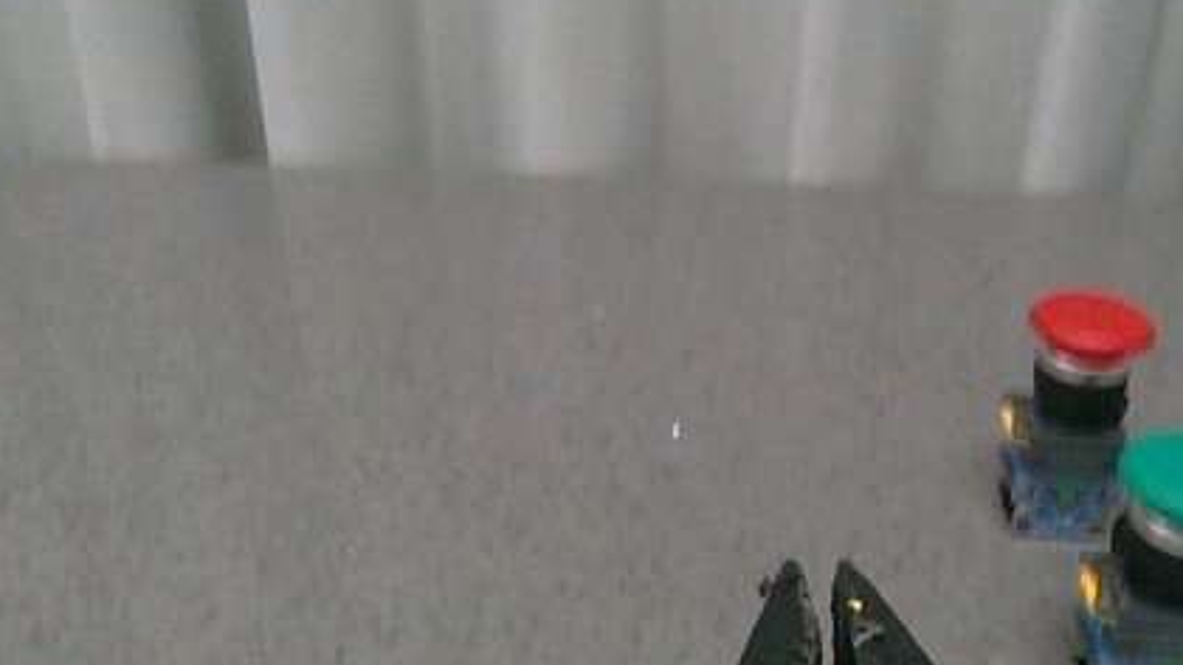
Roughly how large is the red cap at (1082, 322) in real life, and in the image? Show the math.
Actual size ≈ 3.5 cm
Edge pixels: (1041, 302), (1142, 352)
Size in the image = √((1142 − 1041)² + (352 − 302)²) = 113 px
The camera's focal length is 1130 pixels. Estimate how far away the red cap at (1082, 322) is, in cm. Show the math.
Distance from the camera = focal length × actual size / size in the image = 1130 × 3.5 / 113 = 35.0 cm
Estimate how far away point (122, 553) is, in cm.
36.0
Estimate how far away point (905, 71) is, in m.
0.665
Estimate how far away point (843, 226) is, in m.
0.629
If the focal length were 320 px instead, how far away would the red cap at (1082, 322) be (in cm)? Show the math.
Distance from the camera = focal length × actual size / size in the image = 320 × 3.5 / 113 = 9.9 cm
